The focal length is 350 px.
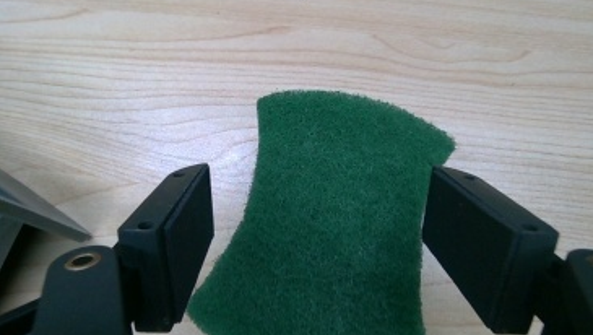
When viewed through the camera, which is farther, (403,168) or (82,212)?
(82,212)

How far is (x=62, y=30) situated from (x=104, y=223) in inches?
4.58

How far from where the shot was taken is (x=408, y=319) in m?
0.099

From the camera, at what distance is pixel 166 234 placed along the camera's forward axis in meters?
0.070

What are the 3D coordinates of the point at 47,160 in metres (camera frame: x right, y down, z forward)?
(-0.114, -0.003, 0.159)

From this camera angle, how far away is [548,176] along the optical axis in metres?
0.152

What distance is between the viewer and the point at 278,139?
0.426 feet

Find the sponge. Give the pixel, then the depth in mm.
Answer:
(337,225), 115 mm

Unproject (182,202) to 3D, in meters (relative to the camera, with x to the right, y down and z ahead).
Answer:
(-0.026, 0.008, 0.081)

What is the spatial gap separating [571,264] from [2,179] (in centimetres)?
19.1

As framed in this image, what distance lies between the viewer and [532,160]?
6.11 inches

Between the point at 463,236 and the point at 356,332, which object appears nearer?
the point at 463,236

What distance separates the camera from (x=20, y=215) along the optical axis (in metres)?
0.105

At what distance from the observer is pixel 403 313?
10.5 centimetres

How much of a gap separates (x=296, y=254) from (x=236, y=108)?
8.4 centimetres

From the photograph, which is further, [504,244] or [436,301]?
[436,301]

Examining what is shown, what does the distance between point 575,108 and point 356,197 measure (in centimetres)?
12.5

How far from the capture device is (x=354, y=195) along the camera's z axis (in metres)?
0.119
